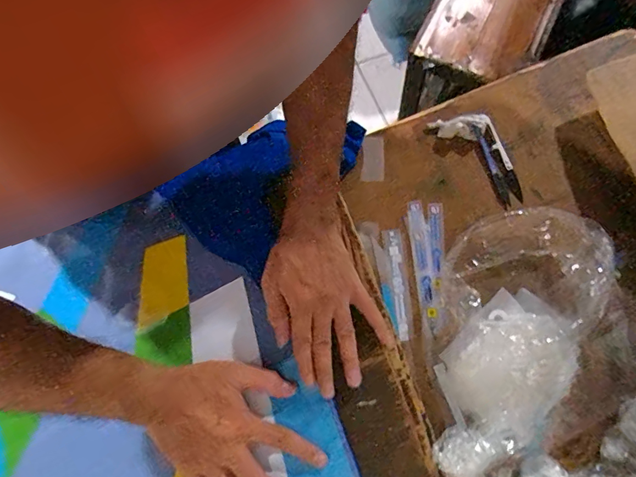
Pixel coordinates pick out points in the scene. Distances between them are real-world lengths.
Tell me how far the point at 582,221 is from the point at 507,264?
0.09 m

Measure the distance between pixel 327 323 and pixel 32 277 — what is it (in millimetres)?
312

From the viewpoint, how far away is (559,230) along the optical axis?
0.48m

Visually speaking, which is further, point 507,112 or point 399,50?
point 399,50

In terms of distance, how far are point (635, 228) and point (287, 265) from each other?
15.08 inches

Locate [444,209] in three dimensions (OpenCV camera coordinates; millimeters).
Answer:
(159, -36, 541)

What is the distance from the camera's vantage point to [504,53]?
860 millimetres

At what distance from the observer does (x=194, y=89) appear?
0.51 m

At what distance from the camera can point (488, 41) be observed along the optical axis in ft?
2.93

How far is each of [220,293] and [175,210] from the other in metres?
0.11

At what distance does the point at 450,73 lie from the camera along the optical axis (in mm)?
843

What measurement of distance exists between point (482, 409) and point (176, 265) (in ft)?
1.22

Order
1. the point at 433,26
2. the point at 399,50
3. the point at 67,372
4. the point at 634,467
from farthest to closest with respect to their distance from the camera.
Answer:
the point at 399,50
the point at 433,26
the point at 634,467
the point at 67,372

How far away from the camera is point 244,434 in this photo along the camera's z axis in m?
0.43

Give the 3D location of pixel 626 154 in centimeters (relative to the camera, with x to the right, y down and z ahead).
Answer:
(35.1, -9.6, 47.6)

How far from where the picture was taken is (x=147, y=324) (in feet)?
1.62

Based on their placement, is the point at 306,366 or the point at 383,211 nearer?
the point at 306,366

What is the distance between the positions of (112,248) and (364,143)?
326 millimetres

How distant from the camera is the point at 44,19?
438 millimetres

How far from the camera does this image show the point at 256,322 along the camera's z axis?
0.48 meters

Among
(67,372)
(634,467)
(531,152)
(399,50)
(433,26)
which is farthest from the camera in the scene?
(399,50)

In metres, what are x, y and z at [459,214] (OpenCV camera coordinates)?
(0.176, -0.030, 0.534)
